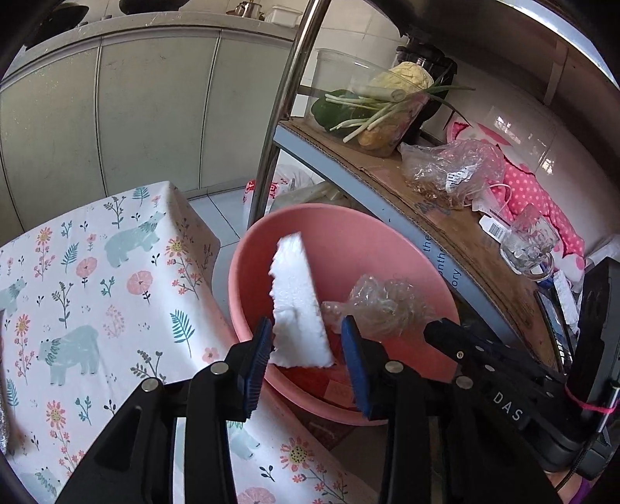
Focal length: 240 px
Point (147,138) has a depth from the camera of 59 centimeters.
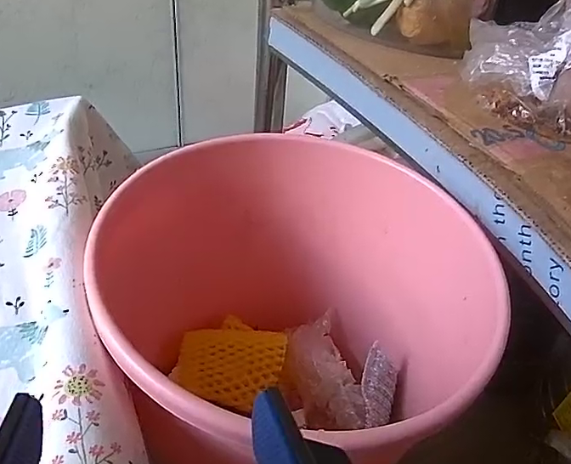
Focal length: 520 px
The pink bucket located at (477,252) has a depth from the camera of 29 centimeters.
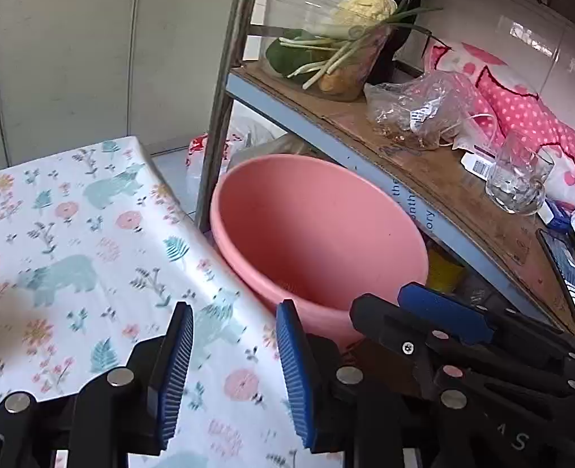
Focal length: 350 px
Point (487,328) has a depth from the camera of 15 centimeters.
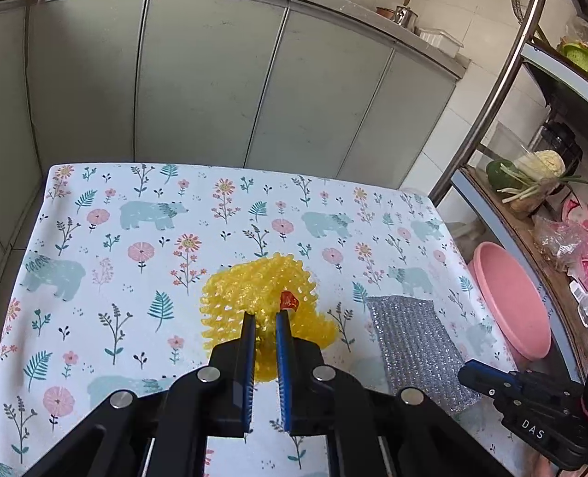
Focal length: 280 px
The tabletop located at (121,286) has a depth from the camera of 18 centimeters.
